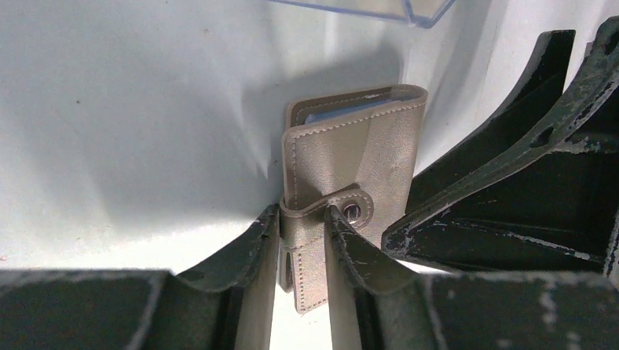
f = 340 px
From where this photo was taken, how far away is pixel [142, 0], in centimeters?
8.9 cm from the camera.
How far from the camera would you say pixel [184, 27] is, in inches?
The camera is 3.9 in from pixel [184, 27].
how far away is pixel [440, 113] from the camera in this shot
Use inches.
Roughly 7.9 in from the viewpoint.
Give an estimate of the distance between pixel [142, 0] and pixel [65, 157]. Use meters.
Straight line: 0.049 m.
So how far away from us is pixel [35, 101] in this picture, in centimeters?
8.5 cm, roughly.
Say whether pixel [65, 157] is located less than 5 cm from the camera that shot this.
No.
